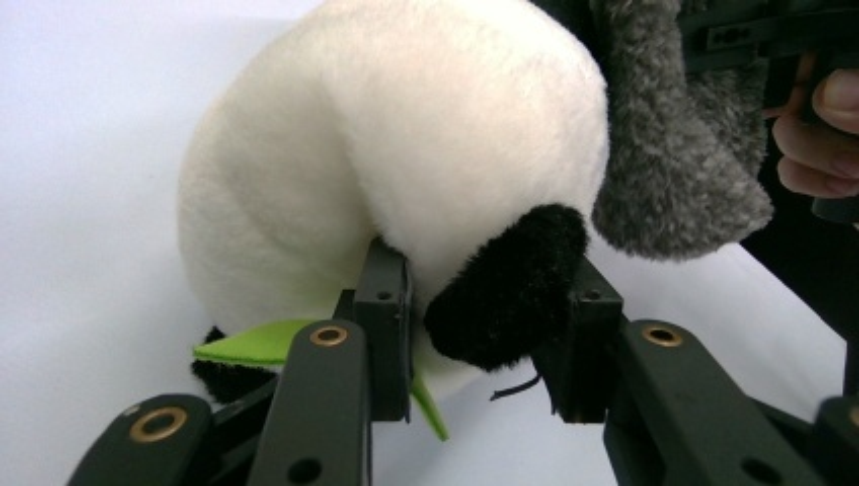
In the real world, how wide is the black plush paw at (499, 310) in centimetres? Leave out the unit.
2.1
What is the longest measurement of the black plush paw at (499, 310) in centimetres? Leave out the unit.
3.6
From where this photo was taken, how far away is the black plush paw at (499, 310) in centimetres? Leave out the unit.
8.2
